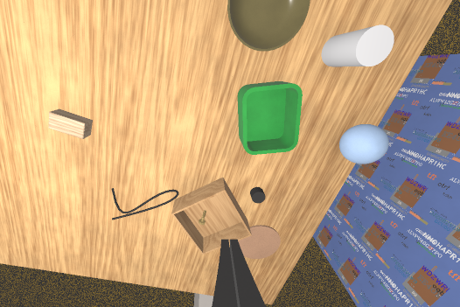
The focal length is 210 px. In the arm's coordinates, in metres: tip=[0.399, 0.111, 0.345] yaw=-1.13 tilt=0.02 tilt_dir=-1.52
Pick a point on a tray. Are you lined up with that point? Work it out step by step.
Tray: pixel (214, 216)
Where the gripper would land: (213, 125)
Gap right in the image ≈ 0.001 m
Gap up in the image ≈ -0.199 m
Image right, in the arm's axes = (cos(yaw), sin(yaw)) = (cos(-1.13), sin(-1.13)) = (0.427, -0.904)
Image up, in the arm's axes = (-sin(yaw), cos(yaw)) = (0.904, 0.427)
Move = gap right · image right + gap up · image up = 0.001 · (0.427, -0.904) + (-0.199) · (0.904, 0.427) = (-0.179, -0.086) m
Target = tip + move = (0.399, 0.111) + (-0.179, -0.086) = (0.220, 0.025) m
Length of the move = √((-0.179)² + (-0.086)²) = 0.199 m
Lined up (within 0.02 m)? 0.199 ≥ 0.02, so no
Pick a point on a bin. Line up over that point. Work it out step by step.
Bin: pixel (269, 116)
Where the gripper would land: (213, 125)
Gap right in the image ≈ 0.096 m
Gap up in the image ≈ 0.014 m
Image right, in the arm's axes = (cos(yaw), sin(yaw)) = (cos(-1.13), sin(-1.13)) = (0.427, -0.904)
Image up, in the arm's axes = (-sin(yaw), cos(yaw)) = (0.904, 0.427)
Move = gap right · image right + gap up · image up = 0.096 · (0.427, -0.904) + 0.014 · (0.904, 0.427) = (0.054, -0.081) m
Target = tip + move = (0.399, 0.111) + (0.054, -0.081) = (0.453, 0.030) m
Length of the move = √(0.054² + (-0.081)²) = 0.097 m
Already lined up (within 0.02 m)? 0.097 ≥ 0.02, so no
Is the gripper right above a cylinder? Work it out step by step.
Cylinder: pixel (358, 47)
Where the gripper would land: (213, 125)
Gap right in the image ≈ 0.169 m
Gap up in the image ≈ 0.113 m
Image right, in the arm's axes = (cos(yaw), sin(yaw)) = (cos(-1.13), sin(-1.13)) = (0.427, -0.904)
Image up, in the arm's axes = (-sin(yaw), cos(yaw)) = (0.904, 0.427)
Move = gap right · image right + gap up · image up = 0.169 · (0.427, -0.904) + 0.113 · (0.904, 0.427) = (0.174, -0.105) m
Target = tip + move = (0.399, 0.111) + (0.174, -0.105) = (0.573, 0.006) m
Length of the move = √(0.174² + (-0.105)²) = 0.203 m
Lined up (within 0.02 m)? 0.203 ≥ 0.02, so no
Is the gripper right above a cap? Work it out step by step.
Cap: pixel (257, 195)
Where the gripper would land: (213, 125)
Gap right in the image ≈ 0.085 m
Gap up in the image ≈ -0.136 m
Image right, in the arm's axes = (cos(yaw), sin(yaw)) = (cos(-1.13), sin(-1.13)) = (0.427, -0.904)
Image up, in the arm's axes = (-sin(yaw), cos(yaw)) = (0.904, 0.427)
Move = gap right · image right + gap up · image up = 0.085 · (0.427, -0.904) + (-0.136) · (0.904, 0.427) = (-0.087, -0.135) m
Target = tip + move = (0.399, 0.111) + (-0.087, -0.135) = (0.312, -0.024) m
Length of the move = √((-0.087)² + (-0.135)²) = 0.161 m
Lined up (within 0.02 m)? 0.161 ≥ 0.02, so no
